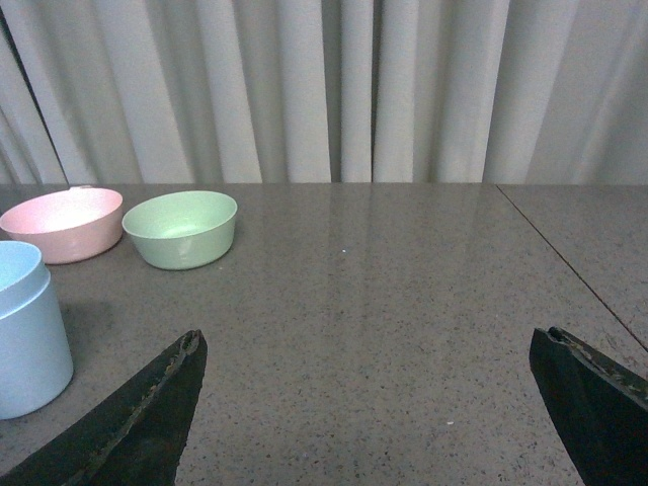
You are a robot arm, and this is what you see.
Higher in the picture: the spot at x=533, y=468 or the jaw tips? The jaw tips.
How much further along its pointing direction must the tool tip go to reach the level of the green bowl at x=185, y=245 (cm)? Approx. 26 cm.
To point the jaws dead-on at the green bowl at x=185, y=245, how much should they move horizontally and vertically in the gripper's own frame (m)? 0.14 m left, 0.12 m down.
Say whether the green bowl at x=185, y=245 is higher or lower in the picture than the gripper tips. Higher.
